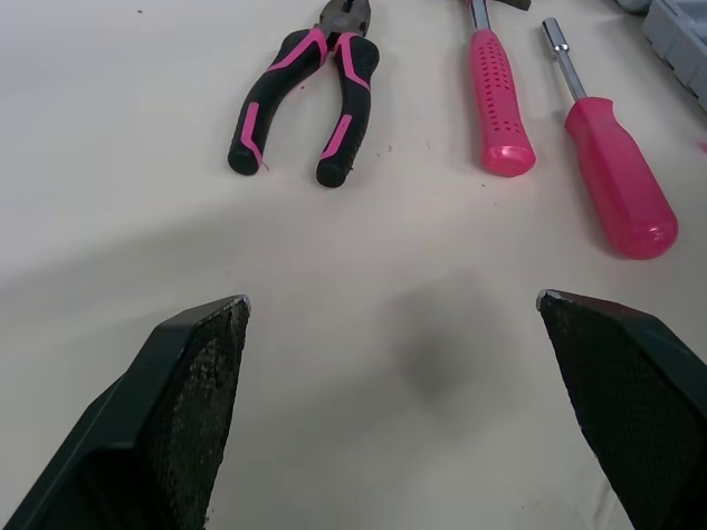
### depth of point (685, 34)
about 23.2 cm

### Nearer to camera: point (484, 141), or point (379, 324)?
point (379, 324)

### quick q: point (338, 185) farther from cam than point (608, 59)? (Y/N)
N

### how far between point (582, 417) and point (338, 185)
about 12.0 cm

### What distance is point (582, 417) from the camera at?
about 8.5 cm

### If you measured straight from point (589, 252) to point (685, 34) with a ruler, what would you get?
about 16.1 cm

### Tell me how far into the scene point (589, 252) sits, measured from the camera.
about 16.6 cm

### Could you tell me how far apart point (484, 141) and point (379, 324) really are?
about 9.7 cm

